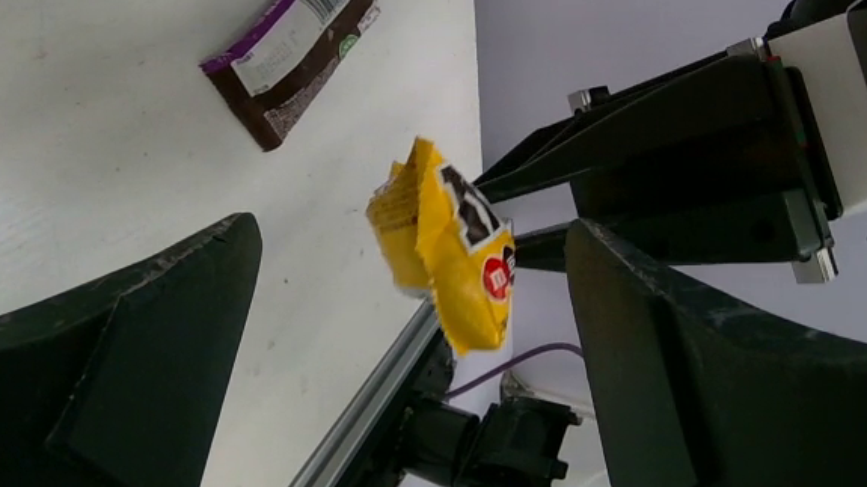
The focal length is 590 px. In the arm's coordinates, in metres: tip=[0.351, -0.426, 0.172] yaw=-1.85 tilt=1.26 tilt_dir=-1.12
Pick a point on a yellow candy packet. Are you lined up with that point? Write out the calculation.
Yellow candy packet: pixel (447, 246)
Spot straight below the gripper: (33, 177)
Gap right in the picture ~ 0.015 m
Gap up in the picture ~ -0.009 m
Picture right, in the arm's axes = (cos(yaw), sin(yaw)) = (cos(-1.85), sin(-1.85)) = (-0.276, -0.961)
Picture up, in the arm's axes = (-sin(yaw), cos(yaw)) = (0.961, -0.276)
Move = gap right * picture right + gap up * picture up = 0.015 * (-0.276, -0.961) + (-0.009) * (0.961, -0.276) = (-0.013, -0.012) m
New position = tip + move = (0.351, -0.426) + (-0.013, -0.012) = (0.338, -0.438) m
Distance to move = sqrt((-0.013)**2 + (-0.012)**2) = 0.018 m
Lined up (within 0.02 m)? 0.018 < 0.02, so yes
